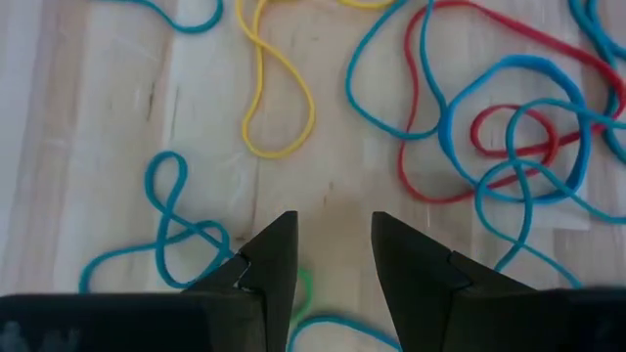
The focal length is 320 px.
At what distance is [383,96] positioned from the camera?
5.31 inches

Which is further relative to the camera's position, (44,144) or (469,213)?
(44,144)

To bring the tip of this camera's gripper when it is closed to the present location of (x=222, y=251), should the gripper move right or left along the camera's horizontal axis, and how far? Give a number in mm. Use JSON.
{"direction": "left", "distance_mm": 47}

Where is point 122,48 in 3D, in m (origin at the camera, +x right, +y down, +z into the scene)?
(-0.090, -0.060, 0.151)

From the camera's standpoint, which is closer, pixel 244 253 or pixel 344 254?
pixel 244 253

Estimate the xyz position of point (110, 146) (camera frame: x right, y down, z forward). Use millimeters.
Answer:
(-92, -13, 145)

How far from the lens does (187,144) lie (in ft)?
0.463

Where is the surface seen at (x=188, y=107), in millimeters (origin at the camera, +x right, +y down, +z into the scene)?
(-55, -30, 143)

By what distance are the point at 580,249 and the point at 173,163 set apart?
0.167m

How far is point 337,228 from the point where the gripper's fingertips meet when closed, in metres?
0.020

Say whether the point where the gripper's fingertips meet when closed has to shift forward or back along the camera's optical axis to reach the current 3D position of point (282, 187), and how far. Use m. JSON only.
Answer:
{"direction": "forward", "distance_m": 0.025}

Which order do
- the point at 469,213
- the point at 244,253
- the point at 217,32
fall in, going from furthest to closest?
the point at 217,32, the point at 469,213, the point at 244,253

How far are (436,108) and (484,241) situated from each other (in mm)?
56

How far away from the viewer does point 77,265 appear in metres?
0.139

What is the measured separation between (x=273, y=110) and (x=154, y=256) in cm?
8.1

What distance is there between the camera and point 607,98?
0.125 meters

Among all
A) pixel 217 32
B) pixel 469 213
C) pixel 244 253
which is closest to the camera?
pixel 244 253

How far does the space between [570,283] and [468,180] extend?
5.2 cm

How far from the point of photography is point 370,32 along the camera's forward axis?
0.455 ft

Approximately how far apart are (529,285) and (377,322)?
0.059 metres

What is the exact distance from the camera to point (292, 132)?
137 mm

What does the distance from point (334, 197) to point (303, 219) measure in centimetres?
1.6

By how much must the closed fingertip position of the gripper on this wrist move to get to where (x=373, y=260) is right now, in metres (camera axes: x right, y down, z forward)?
(0.014, 0.016, 0.017)

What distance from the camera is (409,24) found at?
0.138 meters

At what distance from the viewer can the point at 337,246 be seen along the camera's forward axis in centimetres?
12.8

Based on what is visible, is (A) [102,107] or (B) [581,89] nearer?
(B) [581,89]

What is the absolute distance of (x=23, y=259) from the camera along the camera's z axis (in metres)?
0.142
